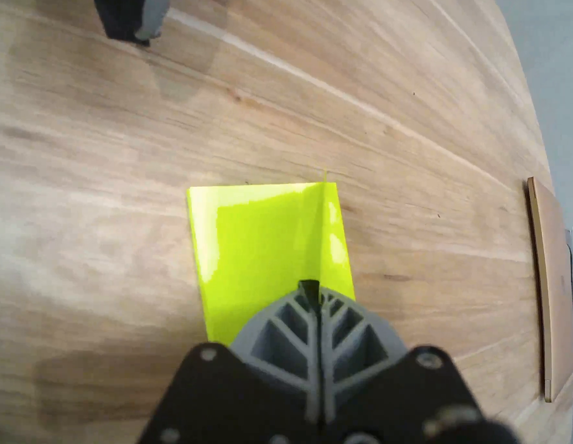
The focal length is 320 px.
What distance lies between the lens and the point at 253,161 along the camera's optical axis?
14.3 cm

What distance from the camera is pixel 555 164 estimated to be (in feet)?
6.011

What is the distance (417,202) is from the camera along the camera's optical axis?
21.5cm

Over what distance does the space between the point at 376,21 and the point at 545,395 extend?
1.538 ft

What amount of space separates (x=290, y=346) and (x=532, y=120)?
666 mm

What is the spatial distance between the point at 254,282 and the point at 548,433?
1.728 ft

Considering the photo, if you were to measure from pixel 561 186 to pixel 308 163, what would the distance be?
8.112 feet

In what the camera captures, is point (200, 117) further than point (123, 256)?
Yes

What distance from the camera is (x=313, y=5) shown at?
0.606 ft

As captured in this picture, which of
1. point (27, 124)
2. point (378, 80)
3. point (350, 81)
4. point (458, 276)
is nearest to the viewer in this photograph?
point (27, 124)

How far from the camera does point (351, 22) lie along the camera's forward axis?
0.677 feet

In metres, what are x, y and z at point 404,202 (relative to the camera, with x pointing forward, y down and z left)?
(0.206, -0.013, -0.079)

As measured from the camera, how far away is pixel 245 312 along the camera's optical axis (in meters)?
0.127

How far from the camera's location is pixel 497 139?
347 mm

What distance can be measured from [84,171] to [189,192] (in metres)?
0.036

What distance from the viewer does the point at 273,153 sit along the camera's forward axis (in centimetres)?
15.0

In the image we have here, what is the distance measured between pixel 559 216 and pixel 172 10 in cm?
62.1

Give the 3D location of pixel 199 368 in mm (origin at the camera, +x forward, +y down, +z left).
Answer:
(70, 32, 20)

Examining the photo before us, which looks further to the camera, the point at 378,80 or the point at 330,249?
the point at 378,80

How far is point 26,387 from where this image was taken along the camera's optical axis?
0.275 feet

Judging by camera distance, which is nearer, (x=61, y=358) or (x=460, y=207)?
(x=61, y=358)

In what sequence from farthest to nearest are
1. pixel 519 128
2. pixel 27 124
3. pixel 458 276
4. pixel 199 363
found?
pixel 519 128 → pixel 458 276 → pixel 27 124 → pixel 199 363

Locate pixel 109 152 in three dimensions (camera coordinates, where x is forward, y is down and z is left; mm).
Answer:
(109, -24, 63)
